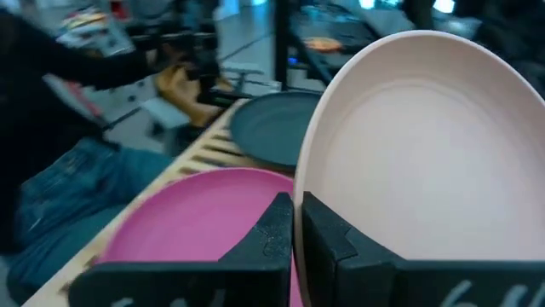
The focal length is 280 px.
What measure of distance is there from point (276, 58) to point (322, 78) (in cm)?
12.3

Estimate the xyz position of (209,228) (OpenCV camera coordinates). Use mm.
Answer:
(-58, 70, 262)

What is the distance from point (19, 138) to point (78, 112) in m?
0.148

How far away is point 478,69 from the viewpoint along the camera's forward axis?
0.473 feet

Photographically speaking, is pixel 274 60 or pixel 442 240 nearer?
pixel 442 240

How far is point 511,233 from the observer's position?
0.466 ft

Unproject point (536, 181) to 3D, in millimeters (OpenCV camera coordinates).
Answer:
(145, 15, 150)

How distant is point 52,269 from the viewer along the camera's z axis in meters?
0.506

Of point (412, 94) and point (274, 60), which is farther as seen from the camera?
point (274, 60)

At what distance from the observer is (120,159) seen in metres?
0.663

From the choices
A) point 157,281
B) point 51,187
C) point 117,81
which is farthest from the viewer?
point 117,81

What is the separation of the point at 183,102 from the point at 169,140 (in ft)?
0.504

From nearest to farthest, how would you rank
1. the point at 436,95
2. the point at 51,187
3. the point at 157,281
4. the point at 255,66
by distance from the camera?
the point at 157,281 < the point at 436,95 < the point at 51,187 < the point at 255,66

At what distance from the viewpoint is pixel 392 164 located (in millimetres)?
139

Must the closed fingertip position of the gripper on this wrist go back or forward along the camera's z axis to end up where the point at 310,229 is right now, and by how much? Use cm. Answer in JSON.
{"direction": "back", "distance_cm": 2.9}

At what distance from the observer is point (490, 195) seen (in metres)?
0.146

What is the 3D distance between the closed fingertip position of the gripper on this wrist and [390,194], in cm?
5.5

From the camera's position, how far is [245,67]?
1.398 meters

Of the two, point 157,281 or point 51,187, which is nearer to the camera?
point 157,281

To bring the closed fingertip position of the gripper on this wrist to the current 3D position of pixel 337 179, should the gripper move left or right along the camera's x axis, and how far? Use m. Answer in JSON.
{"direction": "right", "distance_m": 0.020}

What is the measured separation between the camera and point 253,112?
1.265ft

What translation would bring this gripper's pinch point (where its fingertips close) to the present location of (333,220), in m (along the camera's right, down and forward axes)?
(0.007, 0.000, -0.030)

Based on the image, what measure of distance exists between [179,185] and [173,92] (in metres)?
0.861

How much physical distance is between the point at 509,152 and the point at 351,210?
0.338 feet

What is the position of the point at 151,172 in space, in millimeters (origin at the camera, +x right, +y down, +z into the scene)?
(-291, 45, 666)

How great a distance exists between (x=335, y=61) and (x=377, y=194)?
0.925 m

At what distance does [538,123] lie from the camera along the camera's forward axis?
0.147 metres
